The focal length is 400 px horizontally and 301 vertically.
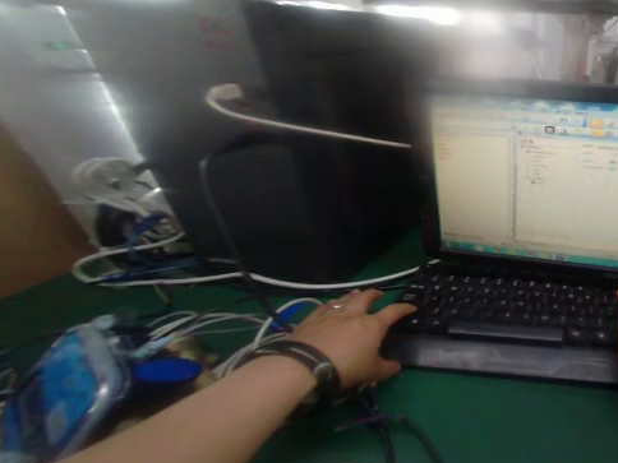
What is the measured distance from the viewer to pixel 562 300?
404 mm

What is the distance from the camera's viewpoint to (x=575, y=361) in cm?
35.1

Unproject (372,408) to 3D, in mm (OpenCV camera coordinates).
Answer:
(51, 198, 410)

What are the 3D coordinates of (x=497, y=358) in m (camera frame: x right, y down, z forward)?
(0.157, 0.167, 0.393)

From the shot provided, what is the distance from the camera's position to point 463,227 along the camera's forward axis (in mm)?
448

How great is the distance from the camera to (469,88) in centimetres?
34.1

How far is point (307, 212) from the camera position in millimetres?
534

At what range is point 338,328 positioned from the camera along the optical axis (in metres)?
0.400

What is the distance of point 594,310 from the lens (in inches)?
14.79

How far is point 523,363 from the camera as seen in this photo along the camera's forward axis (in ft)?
1.235

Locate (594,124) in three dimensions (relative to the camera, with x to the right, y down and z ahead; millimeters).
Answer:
(212, -116, 286)

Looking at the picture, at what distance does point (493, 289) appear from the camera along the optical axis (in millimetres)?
458
